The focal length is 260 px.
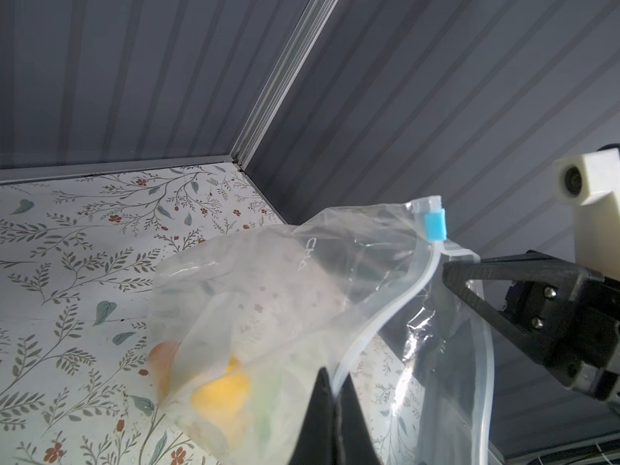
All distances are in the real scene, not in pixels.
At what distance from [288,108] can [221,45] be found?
0.664 feet

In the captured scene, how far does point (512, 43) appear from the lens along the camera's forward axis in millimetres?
405

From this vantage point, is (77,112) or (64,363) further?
(77,112)

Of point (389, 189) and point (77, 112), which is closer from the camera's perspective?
point (77, 112)

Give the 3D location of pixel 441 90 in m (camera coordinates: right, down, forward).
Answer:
(0.251, -0.250, 0.473)

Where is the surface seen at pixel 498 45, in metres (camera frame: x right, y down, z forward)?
(0.321, -0.296, 0.414)

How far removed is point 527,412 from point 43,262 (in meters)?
0.905

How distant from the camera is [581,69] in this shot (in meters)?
0.371

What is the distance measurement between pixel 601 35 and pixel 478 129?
18.8 cm

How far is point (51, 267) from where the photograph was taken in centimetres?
34.5

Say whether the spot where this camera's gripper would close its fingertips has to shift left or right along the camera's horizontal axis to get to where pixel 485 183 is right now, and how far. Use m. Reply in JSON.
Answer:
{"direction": "right", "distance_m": 0.333}

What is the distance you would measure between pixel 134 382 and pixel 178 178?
35.6 cm

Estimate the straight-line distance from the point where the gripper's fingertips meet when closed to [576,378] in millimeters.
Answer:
159

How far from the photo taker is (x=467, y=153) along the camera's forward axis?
47.8 cm

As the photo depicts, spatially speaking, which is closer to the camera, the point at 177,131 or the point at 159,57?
the point at 159,57

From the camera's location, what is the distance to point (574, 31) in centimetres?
36.5

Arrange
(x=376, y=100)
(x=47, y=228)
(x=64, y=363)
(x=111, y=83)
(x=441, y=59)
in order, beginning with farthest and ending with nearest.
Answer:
(x=376, y=100) > (x=441, y=59) > (x=111, y=83) > (x=47, y=228) > (x=64, y=363)

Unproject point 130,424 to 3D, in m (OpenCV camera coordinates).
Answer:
(-0.191, 0.193, 0.297)

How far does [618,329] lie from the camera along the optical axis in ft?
0.448

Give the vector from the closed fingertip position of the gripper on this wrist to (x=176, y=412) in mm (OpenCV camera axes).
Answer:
(-155, 137, 211)

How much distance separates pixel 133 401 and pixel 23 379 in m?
0.097

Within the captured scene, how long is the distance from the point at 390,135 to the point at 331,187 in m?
0.181

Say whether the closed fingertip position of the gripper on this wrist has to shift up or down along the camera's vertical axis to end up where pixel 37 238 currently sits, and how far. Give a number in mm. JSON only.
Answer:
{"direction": "up", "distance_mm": 43}

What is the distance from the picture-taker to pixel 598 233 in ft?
0.531

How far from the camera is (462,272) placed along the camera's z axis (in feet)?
0.611

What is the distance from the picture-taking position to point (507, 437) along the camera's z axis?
58.6 cm

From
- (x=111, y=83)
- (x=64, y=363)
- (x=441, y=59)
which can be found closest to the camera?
(x=64, y=363)
